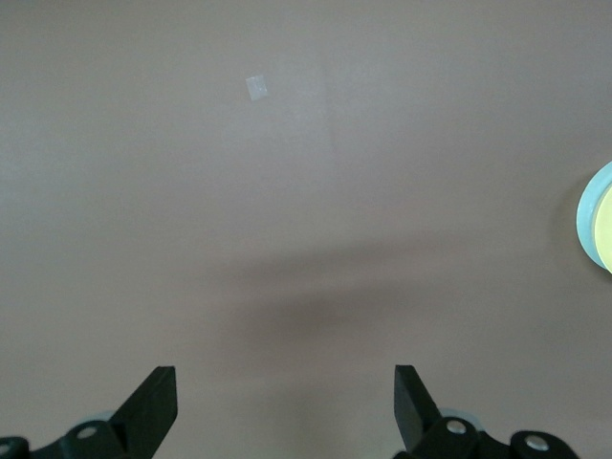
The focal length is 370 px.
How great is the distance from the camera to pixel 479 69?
49.4cm

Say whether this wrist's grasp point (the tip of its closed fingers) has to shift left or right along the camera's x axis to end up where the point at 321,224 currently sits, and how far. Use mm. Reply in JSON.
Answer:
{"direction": "right", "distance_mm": 29}

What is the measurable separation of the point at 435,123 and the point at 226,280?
37.8cm

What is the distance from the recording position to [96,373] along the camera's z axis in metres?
0.599

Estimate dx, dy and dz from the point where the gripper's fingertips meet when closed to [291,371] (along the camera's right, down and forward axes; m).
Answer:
(-0.018, 0.157, 0.424)

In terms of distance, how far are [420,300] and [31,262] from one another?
60.0 cm

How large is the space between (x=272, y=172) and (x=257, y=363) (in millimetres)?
301

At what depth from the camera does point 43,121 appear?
526 mm

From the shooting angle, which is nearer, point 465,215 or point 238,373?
point 465,215

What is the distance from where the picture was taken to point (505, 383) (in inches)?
22.77

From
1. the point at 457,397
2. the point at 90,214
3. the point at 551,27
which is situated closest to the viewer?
the point at 551,27

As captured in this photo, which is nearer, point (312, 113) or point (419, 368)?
point (312, 113)

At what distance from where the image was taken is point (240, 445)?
2.021 feet

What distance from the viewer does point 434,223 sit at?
53.5cm

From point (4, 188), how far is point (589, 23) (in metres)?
0.846

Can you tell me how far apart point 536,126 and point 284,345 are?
1.585 ft

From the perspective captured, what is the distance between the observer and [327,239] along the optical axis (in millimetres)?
545

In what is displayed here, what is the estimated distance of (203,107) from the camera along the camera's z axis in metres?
0.515

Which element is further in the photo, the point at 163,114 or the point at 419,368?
the point at 419,368

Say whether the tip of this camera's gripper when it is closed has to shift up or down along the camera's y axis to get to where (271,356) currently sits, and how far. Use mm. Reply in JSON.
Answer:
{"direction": "down", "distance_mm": 131}

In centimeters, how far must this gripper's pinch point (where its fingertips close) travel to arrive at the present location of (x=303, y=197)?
38.7

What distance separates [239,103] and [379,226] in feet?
0.859

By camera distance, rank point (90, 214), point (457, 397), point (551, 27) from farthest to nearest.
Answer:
1. point (457, 397)
2. point (90, 214)
3. point (551, 27)

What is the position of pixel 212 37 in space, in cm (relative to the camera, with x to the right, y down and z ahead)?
(-13.0, -26.5, 49.8)

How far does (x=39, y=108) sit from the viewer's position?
0.523 metres

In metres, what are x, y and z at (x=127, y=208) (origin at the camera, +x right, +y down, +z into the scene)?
(-0.268, -0.037, 0.546)

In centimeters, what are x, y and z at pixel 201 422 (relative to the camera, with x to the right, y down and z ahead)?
(-17.9, 31.3, 61.0)
